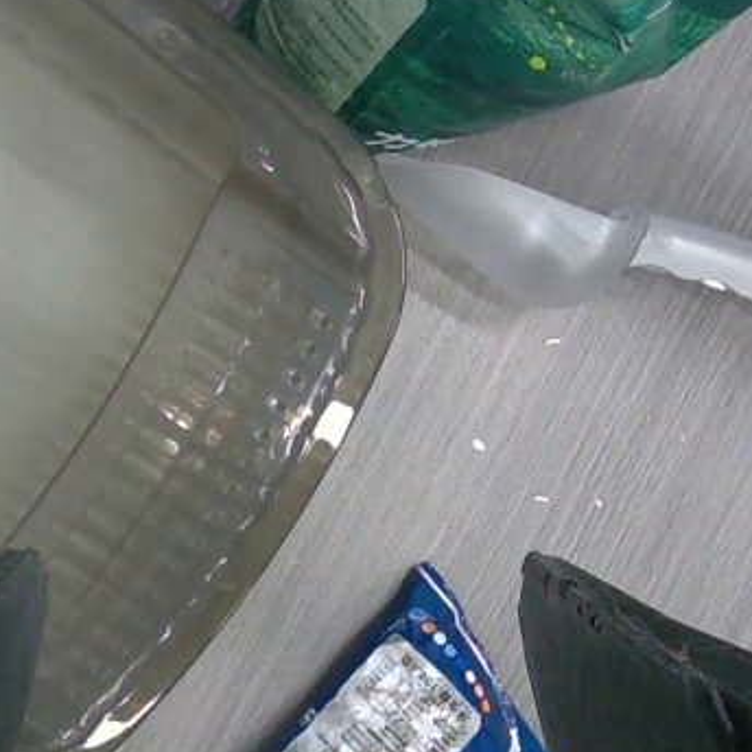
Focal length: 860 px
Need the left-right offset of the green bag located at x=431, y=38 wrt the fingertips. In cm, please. right 4.7 cm
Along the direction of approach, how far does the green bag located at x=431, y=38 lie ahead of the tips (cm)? around 19.5 cm
